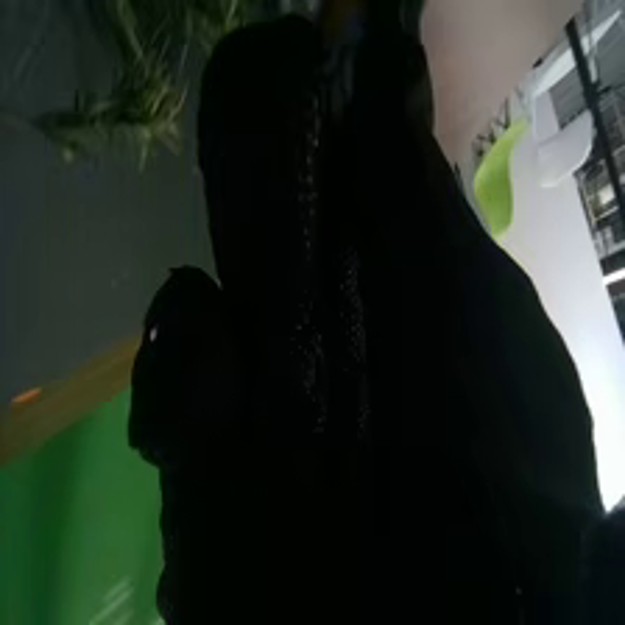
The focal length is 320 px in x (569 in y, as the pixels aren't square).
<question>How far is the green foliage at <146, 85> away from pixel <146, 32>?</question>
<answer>The 3D distance between the green foliage at <146, 85> and pixel <146, 32> comes to 1 centimetre.</answer>
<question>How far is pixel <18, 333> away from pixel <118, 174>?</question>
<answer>The 3D distance between pixel <18, 333> and pixel <118, 174> comes to 11 centimetres.</answer>
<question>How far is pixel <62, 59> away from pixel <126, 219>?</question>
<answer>The 3D distance between pixel <62, 59> and pixel <126, 219> comes to 8 centimetres.</answer>
